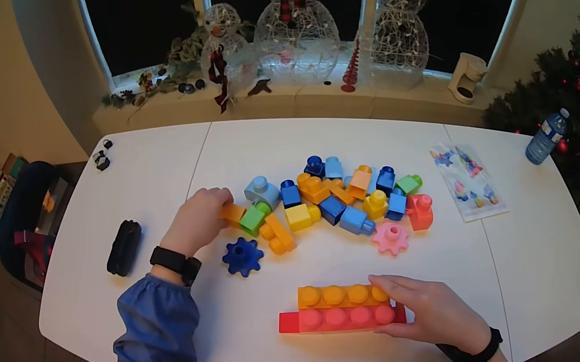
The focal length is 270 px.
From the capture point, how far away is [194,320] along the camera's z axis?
1.004 feet

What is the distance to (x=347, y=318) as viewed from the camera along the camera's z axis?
11.84 inches

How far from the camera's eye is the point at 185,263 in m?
0.324

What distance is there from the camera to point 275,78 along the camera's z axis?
4.397 ft

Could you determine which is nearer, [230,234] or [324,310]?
[324,310]

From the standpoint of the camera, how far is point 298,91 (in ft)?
4.293

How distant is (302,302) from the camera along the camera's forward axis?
32.6cm

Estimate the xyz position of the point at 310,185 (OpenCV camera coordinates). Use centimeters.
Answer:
(3.4, 0.8, 44.7)

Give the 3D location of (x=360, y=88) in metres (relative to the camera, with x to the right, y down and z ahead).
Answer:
(0.344, -0.470, 1.263)

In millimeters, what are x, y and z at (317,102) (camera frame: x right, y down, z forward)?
(130, -392, 1300)

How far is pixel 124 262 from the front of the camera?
0.418m

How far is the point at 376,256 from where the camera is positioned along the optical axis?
1.355ft

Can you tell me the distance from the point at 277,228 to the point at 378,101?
3.503ft

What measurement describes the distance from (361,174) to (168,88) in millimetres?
1353

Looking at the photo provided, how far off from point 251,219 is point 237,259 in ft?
0.231

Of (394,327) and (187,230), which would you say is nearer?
(394,327)

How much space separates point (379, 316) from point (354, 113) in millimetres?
1152

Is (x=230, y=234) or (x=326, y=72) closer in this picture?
(x=230, y=234)

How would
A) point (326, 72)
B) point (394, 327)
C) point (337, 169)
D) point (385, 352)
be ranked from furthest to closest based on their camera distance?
point (326, 72) > point (337, 169) > point (385, 352) > point (394, 327)

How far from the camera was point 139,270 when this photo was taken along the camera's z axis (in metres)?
0.420

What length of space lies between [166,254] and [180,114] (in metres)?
1.182

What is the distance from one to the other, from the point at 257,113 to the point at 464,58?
3.736 feet

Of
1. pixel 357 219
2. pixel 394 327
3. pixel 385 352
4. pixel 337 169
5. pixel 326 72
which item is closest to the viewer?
pixel 394 327
